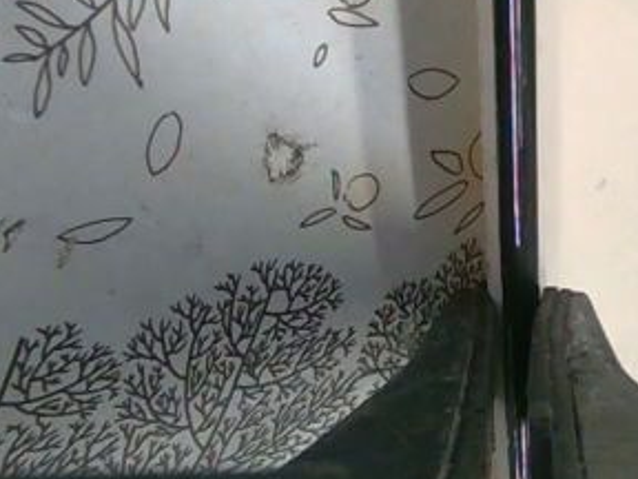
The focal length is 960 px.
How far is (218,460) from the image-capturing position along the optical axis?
5.42 inches

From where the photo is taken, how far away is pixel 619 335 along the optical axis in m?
0.175

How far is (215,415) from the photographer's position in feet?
0.441

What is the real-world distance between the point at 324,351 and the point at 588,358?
46 millimetres

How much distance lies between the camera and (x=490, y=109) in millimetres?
137

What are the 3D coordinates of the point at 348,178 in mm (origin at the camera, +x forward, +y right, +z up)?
(131, 4, 8)

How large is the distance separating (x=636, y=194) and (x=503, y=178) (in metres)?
0.036

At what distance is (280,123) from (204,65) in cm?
1.3

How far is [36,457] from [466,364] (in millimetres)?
53

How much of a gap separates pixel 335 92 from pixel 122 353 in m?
0.041

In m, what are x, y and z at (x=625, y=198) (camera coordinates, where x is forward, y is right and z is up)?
(0.161, 0.054, 0.007)

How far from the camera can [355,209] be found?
0.438 feet

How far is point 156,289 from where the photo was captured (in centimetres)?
12.2

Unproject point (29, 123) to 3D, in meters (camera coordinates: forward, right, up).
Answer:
(0.107, -0.029, 0.012)

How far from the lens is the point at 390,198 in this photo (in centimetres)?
13.6

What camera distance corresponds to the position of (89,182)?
11.3 centimetres

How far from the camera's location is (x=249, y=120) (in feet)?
0.393
